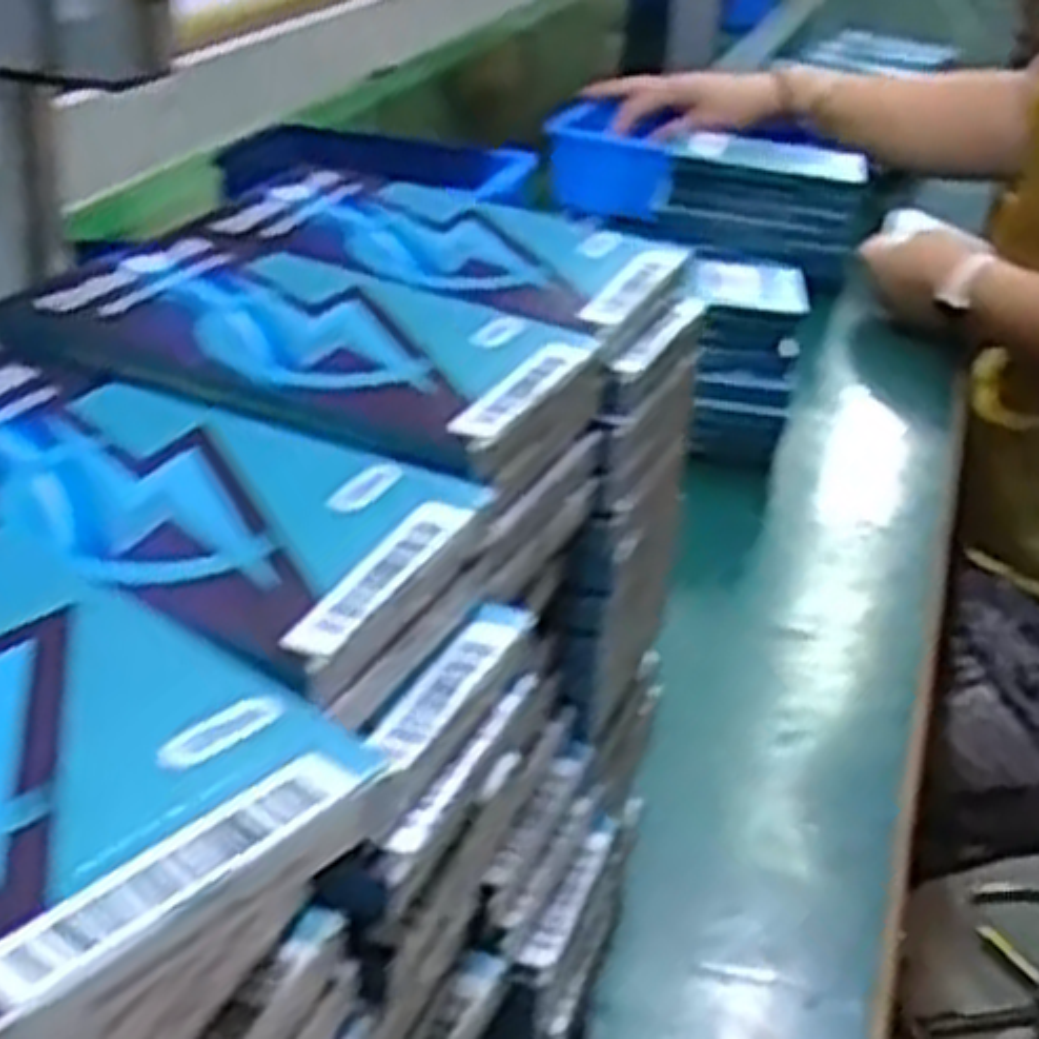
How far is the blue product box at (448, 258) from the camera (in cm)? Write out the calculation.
Endpoints: (242, 195), (661, 303)
True size: about 12.8 cm
Apparent size = sqrt((661 - 242)^2 + (303 - 195)^2) = 433 px
Focal length: about 1670 px
Depth = focal length * true size / apparent size = 1670 * 12.8 / 433 = 49.4 cm
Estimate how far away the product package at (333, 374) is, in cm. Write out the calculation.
Endpoints: (50, 280), (583, 427)
True size: about 14.1 cm
Apparent size = sqrt((583 - 50)^2 + (427 - 280)^2) = 553 px
Depth = focal length * true size / apparent size = 1670 * 14.1 / 553 = 42.6 cm
